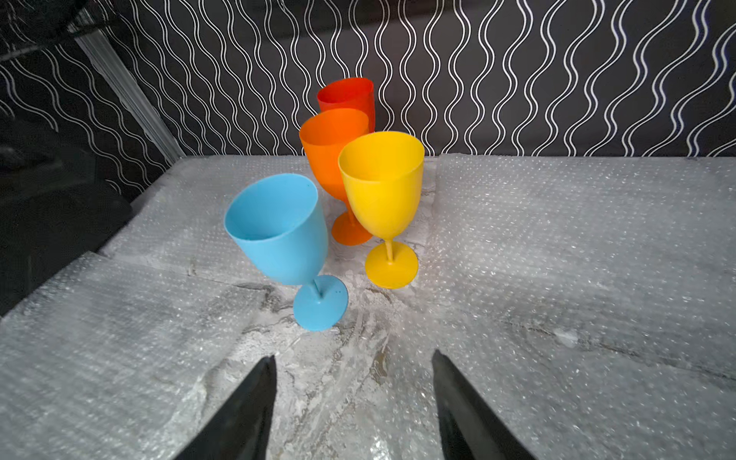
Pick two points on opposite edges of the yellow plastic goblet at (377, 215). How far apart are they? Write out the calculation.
Actual size ≈ 18.5 cm
Endpoints: (374, 283), (382, 131)
Size in pixels = sqrt((382 - 374)^2 + (283 - 131)^2) = 152 px
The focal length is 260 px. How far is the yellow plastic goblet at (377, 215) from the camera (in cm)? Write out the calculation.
Distance = focal length * actual size / size in pixels = 260 * 18.5 / 152 = 31.6 cm
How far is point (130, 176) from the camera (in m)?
0.676
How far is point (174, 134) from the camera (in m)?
0.718
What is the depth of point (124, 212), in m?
0.534
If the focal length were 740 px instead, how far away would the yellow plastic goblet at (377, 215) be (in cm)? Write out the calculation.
Distance = focal length * actual size / size in pixels = 740 * 18.5 / 152 = 90.1 cm
